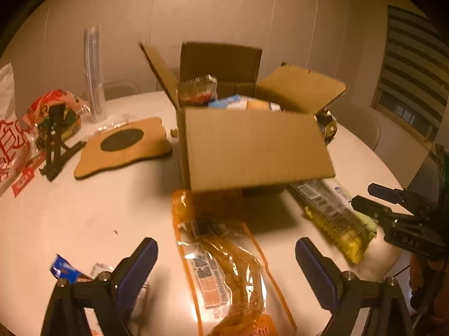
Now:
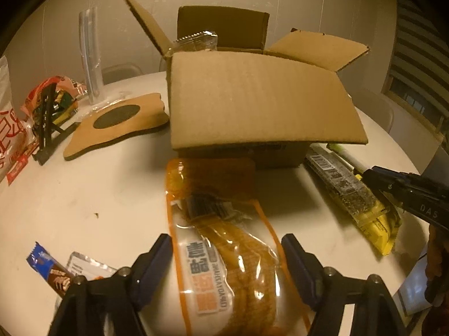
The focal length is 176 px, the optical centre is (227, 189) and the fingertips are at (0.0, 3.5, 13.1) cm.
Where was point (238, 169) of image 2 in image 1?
[232, 197]
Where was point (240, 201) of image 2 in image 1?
[232, 222]
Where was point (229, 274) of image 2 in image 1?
[227, 277]
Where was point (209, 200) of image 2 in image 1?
[208, 222]
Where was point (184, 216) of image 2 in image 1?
[189, 236]
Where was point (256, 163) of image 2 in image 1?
[243, 191]
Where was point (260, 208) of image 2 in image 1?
[247, 227]
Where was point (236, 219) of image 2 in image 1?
[230, 236]
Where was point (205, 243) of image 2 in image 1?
[207, 255]
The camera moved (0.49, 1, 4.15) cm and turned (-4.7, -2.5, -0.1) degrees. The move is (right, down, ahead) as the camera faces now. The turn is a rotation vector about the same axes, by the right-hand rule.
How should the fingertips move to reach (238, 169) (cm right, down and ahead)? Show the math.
Match in image 1: (232, 197)
Lens distortion: small
Without the rotation = (232, 197) rotated by (4.7, 2.5, 0.1) degrees = (240, 183)
Parallax in y = 183 − 169 = 14 px
Pixels from centre = 183 − 189 = -6 px
Depth = (focal length × move down − pixels from centre × move ahead) / parallax = (176 × 1 − (-6) × 4.15) / 14 = (176 − (-24.9)) / 14 = 200.9 / 14 = 14.3 cm
Right of the camera = (x − centre x) × depth / focal length = (238 − 227) × 14.3 / 176 = 0.9 cm
Down from the camera = (y − centre y) × depth / focal length = (169 − 189) × 14.3 / 176 = -1.6 cm
Offset = (right, down, depth) − fingertips = (0.9, -1.6, 14.3) − (0.0, 3.5, 13.1) = (0.9, -5.1, 1.2) cm
Would closing now pinch that exact spot? no
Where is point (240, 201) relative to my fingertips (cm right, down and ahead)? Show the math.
Match in image 1: (232, 222)
Lens distortion: small
Without the rotation = (232, 222) rotated by (4.7, 2.5, 0.1) degrees = (240, 207)
Parallax in y = 207 − 201 = 6 px, too small to triangulate
Depth ≈ 13.6 cm
Right of the camera = (x − centre x) × depth / focal length = (240 − 227) × 13.6 / 176 = 1.0 cm
Down from the camera = (y − centre y) × depth / focal length = (201 − 189) × 13.6 / 176 = 0.9 cm
Offset = (right, down, depth) − fingertips = (1.0, 0.9, 13.6) − (0.0, 3.5, 13.1) = (1.0, -2.6, 0.5) cm
Would closing now pinch that exact spot? no
